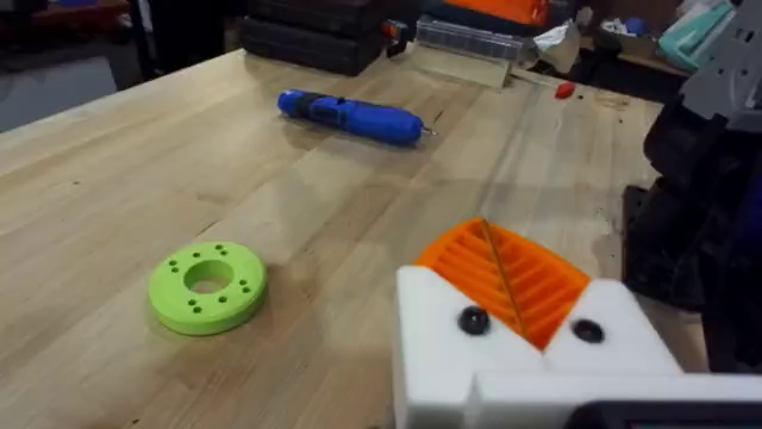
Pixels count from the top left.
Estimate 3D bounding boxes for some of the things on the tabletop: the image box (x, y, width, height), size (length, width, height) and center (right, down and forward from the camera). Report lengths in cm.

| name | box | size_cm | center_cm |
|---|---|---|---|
| green plastic ring | [149, 242, 117, 94] | [8.5, 8.1, 2.1] | [-13.8, 6.2, 34.8] |

